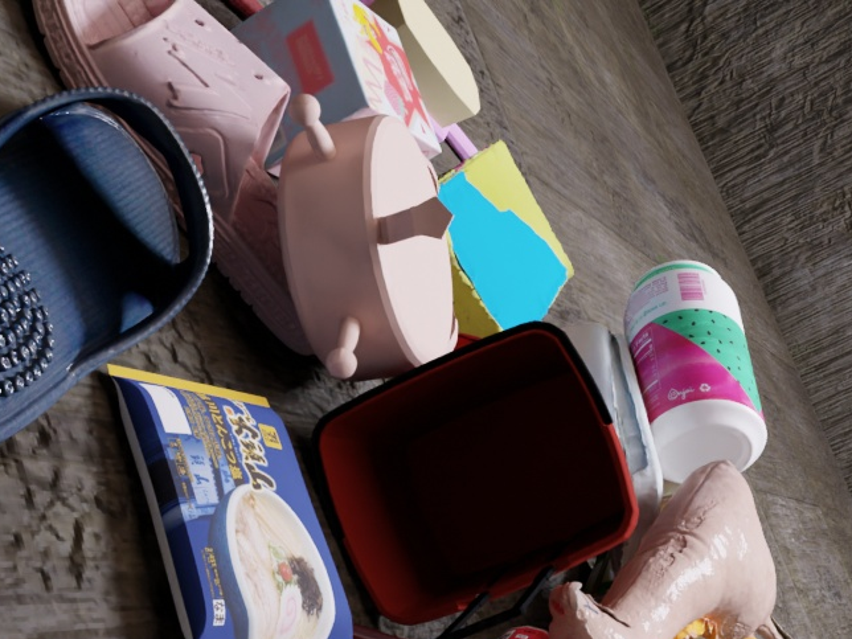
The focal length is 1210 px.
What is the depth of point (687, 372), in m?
0.854
